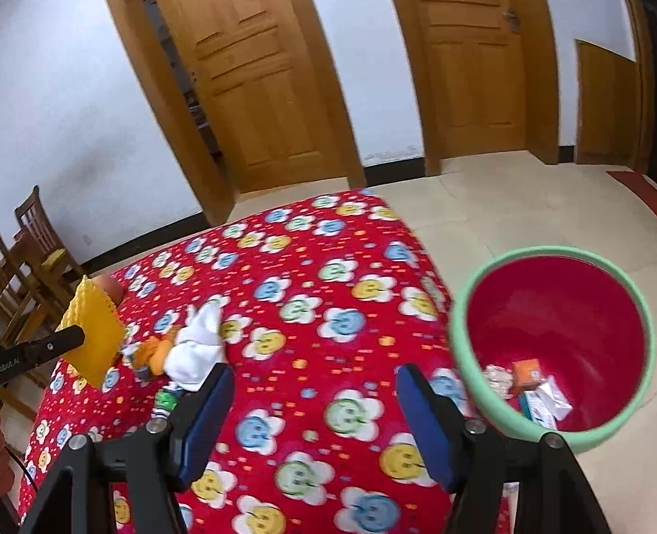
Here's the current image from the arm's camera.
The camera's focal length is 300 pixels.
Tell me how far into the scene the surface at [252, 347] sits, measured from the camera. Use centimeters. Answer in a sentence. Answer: The distance from the camera to the surface at [252, 347] is 26.1 centimeters.
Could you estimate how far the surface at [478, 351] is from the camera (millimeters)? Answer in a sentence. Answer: The distance between the lens and the surface at [478, 351] is 376 millimeters.
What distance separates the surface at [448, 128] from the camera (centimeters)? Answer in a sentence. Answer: Seen from the camera, the surface at [448, 128] lies at a depth of 157.2 centimeters.
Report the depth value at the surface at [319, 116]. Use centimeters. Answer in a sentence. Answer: From where the picture was taken, the surface at [319, 116] is about 153.6 centimeters away.
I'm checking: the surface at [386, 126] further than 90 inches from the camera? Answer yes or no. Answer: no
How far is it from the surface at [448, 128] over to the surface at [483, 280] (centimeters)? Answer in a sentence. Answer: The direct distance between the surface at [448, 128] and the surface at [483, 280] works out to 164.4 centimeters.
